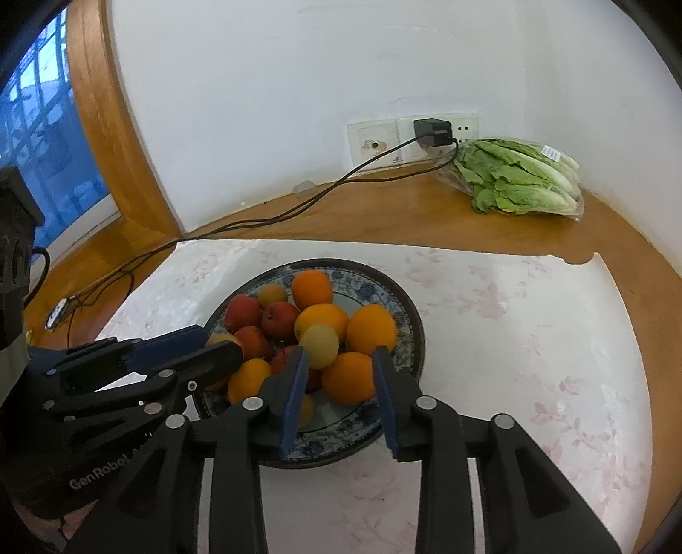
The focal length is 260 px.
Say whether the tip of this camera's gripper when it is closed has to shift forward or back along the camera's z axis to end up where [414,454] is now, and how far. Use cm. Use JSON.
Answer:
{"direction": "back", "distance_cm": 6.4}

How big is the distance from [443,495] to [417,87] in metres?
0.503

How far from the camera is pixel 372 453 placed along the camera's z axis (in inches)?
5.18

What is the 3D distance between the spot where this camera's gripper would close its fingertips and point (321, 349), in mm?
19

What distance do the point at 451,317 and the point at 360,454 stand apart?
120 mm

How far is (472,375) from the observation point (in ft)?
0.502

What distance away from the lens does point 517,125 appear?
400 mm

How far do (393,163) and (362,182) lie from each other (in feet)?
0.255

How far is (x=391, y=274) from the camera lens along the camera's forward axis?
0.237 m

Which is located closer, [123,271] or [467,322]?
[467,322]

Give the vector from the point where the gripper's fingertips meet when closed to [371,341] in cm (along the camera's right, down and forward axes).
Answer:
(1.7, -0.4, 2.3)

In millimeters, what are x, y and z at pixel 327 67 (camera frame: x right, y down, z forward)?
(-20, -336, 303)

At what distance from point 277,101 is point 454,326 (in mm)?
388

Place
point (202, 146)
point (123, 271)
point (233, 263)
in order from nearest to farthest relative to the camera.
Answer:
point (233, 263)
point (202, 146)
point (123, 271)

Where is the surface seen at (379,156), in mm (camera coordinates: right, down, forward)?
(67, -219, 405)

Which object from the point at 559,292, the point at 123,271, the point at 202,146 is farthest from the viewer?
the point at 123,271

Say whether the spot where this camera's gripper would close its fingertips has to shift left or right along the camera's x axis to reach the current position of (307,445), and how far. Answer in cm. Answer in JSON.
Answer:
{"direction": "left", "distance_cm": 2.0}

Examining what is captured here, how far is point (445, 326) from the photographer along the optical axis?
0.608ft

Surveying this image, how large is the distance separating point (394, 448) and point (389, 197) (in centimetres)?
33.9

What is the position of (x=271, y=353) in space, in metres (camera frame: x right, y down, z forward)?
(-0.047, 0.046, 0.174)

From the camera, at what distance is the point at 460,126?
393 millimetres

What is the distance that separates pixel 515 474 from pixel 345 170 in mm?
454

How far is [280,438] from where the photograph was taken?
0.067 meters

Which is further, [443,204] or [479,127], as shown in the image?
[479,127]

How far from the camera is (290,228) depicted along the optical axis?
0.341 meters

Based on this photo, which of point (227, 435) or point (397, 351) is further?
point (397, 351)

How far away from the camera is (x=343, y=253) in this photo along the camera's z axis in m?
0.275
